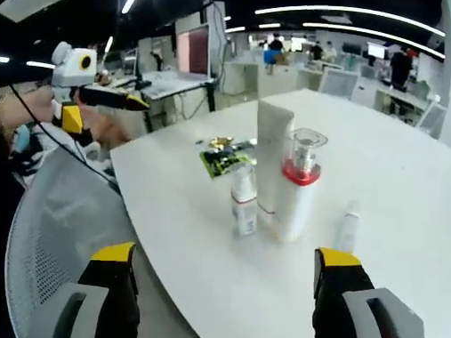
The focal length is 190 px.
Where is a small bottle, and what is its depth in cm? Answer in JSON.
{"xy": [243, 193], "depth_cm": 21.8}
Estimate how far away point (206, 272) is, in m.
0.224
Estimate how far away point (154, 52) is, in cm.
446.4
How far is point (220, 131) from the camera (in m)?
0.598
